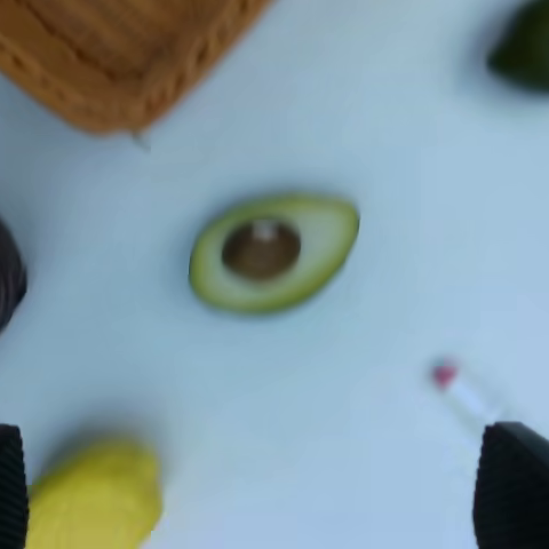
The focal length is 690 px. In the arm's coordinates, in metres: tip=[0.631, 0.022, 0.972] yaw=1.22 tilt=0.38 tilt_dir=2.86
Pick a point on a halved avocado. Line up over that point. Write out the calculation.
Halved avocado: at (272, 253)
Going straight down, the gripper lands at: (247, 320)
Error right in the picture: about 0.012 m
Error up in the picture: about 0.036 m
Picture right, in the arm's axes = (cos(yaw), sin(yaw)) = (cos(1.22), sin(1.22)) = (0.344, 0.939)
Picture up, in the arm's axes = (-sin(yaw), cos(yaw)) = (-0.939, 0.344)
Move = error right * picture right + error up * picture up = 0.012 * (0.344, 0.939) + 0.036 * (-0.939, 0.344) = (-0.030, 0.024) m
Goal = tip + move = (0.631, 0.022) + (-0.030, 0.024) = (0.601, 0.046) m
Length of the move = sqrt((-0.030)^2 + 0.024^2) = 0.038 m
Already lined up (within 0.02 m)? 0.038 >= 0.02, so no
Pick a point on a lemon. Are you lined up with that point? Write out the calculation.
Lemon: at (93, 498)
Going straight down, the gripper lands at: (247, 320)
Error right in the picture: about -0.075 m
Error up in the picture: about -0.081 m
Picture right, in the arm's axes = (cos(yaw), sin(yaw)) = (cos(1.22), sin(1.22)) = (0.344, 0.939)
Picture up, in the arm's axes = (-sin(yaw), cos(yaw)) = (-0.939, 0.344)
Move = error right * picture right + error up * picture up = -0.075 * (0.344, 0.939) + (-0.081) * (-0.939, 0.344) = (0.050, -0.098) m
Goal = tip + move = (0.631, 0.022) + (0.050, -0.098) = (0.681, -0.076) m
Length of the move = sqrt(0.050^2 + (-0.098)^2) = 0.110 m
Lined up (within 0.02 m)? 0.110 >= 0.02, so no
